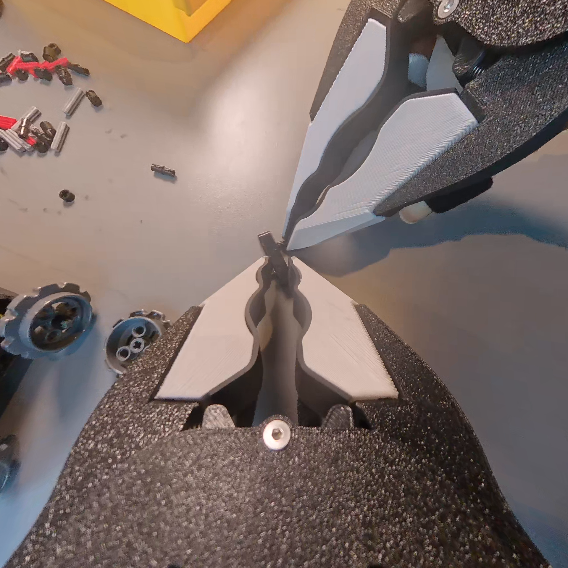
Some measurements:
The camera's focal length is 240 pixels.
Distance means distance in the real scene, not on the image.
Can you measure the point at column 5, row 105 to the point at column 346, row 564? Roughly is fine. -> about 0.32 meters
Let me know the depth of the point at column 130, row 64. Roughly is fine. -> about 0.19 meters
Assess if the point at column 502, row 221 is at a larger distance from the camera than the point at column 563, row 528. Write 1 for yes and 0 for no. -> 1
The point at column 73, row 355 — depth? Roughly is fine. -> about 0.14 meters
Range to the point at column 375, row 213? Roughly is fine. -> about 0.10 meters
